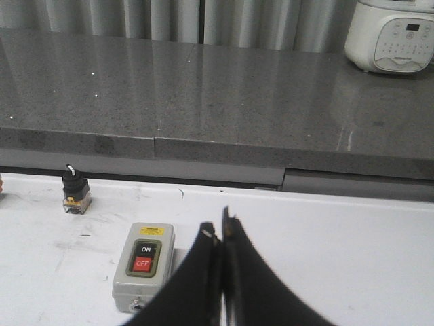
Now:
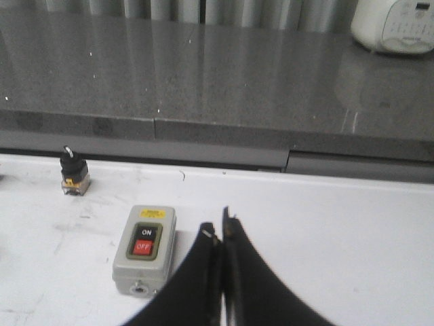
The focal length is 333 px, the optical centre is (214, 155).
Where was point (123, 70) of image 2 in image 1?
[123, 90]
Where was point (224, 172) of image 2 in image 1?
[221, 190]
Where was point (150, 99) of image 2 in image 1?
[150, 118]
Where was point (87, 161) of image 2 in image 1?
[88, 179]
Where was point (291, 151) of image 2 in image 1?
[286, 169]
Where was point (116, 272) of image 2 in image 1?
[116, 289]
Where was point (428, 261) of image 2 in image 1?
[422, 278]
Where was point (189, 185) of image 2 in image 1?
[187, 202]
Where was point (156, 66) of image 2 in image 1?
[156, 85]
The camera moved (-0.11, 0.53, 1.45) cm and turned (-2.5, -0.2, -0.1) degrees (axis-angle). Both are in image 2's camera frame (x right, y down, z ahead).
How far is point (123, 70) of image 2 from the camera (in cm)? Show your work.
Match in image 1: (123, 90)
Lens distortion: small
Corrected for the turn = (123, 90) rotated by (2.5, 0.2, 0.1) degrees = (124, 75)
Shift in y = 75 − 70 = 5 px, too small to triangulate
Estimated depth ≈ 66.5 cm
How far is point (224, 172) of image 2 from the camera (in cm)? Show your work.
Match in image 1: (221, 190)
Lens distortion: small
Corrected for the turn = (221, 190) rotated by (2.5, 0.2, 0.1) degrees = (222, 175)
Shift in y = 175 − 172 = 3 px, too small to triangulate
Estimated depth ≈ 56.9 cm
